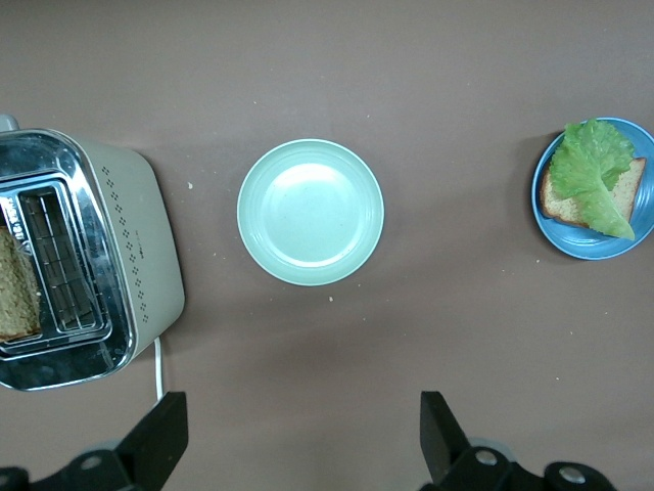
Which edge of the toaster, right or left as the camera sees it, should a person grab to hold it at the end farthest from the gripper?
left
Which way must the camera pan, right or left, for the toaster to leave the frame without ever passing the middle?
right
